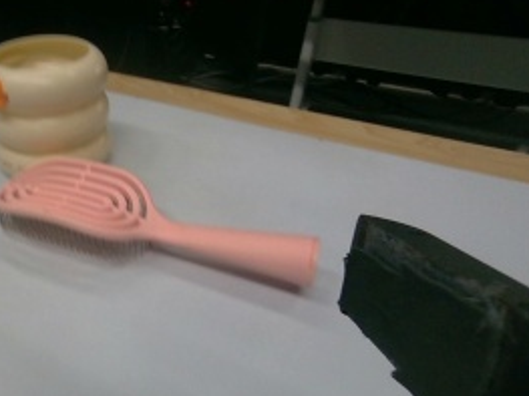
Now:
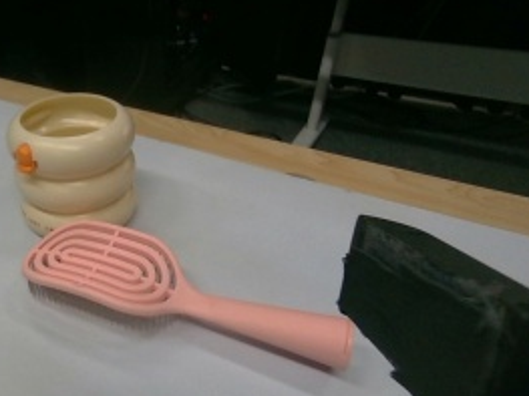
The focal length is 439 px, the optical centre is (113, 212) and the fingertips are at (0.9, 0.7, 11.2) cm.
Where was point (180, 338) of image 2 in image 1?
[151, 266]
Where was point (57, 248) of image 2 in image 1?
[28, 182]
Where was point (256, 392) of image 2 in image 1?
[224, 312]
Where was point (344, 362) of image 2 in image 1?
[309, 278]
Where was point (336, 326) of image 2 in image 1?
[302, 244]
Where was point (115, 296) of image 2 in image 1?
[86, 222]
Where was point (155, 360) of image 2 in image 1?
[126, 287]
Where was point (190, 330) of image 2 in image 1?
[161, 260]
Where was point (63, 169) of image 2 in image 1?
[34, 104]
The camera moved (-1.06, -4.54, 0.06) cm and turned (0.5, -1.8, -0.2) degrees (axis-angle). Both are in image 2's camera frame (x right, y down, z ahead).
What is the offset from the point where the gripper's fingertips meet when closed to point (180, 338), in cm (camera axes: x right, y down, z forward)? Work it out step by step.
Same point in image 1: (151, 266)
Lens distortion: small
With the camera's turn undone = (151, 266) rotated by (-0.5, 1.8, 0.2) degrees = (165, 270)
Shift in y = 270 - 338 = -68 px
Pixels from centre = 270 - 212 = 58 px
Depth = (focal length * move down - pixels from centre * move ahead) / shift = (439 * (-4.54) - 58 * 0.06) / (-68) = (-1993.06 - 3.48) / (-68) = -1996.54 / (-68) = 29.4 cm
Right of the camera = (x - centre x) * depth / focal length = (180 - 113) * 29.4 / 439 = 4.5 cm
Down from the camera = (y - centre y) * depth / focal length = (338 - 212) * 29.4 / 439 = 8.4 cm
Offset = (right, down, depth) - fingertips = (4.5, 8.4, 29.4) - (0.9, 0.7, 11.2) = (3.6, 7.7, 18.2) cm
Between the fingers? no
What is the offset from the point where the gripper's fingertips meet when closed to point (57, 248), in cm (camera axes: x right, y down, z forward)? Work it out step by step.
Same point in image 1: (28, 182)
Lens distortion: small
With the camera's turn undone = (28, 182) rotated by (-0.5, 1.8, 0.2) degrees = (42, 186)
Shift in y = 186 - 248 = -62 px
Pixels from centre = 186 - 212 = -26 px
Depth = (focal length * move down - pixels from centre * move ahead) / shift = (439 * (-4.54) - (-26) * 0.06) / (-62) = (-1993.06 - (-1.56)) / (-62) = -1991.5 / (-62) = 32.1 cm
Right of the camera = (x - centre x) * depth / focal length = (57 - 113) * 32.1 / 439 = -4.1 cm
Down from the camera = (y - centre y) * depth / focal length = (248 - 212) * 32.1 / 439 = 2.6 cm
Offset = (right, down, depth) - fingertips = (-4.1, 2.6, 32.1) - (0.9, 0.7, 11.2) = (-5.0, 1.9, 20.9) cm
Between the fingers? no
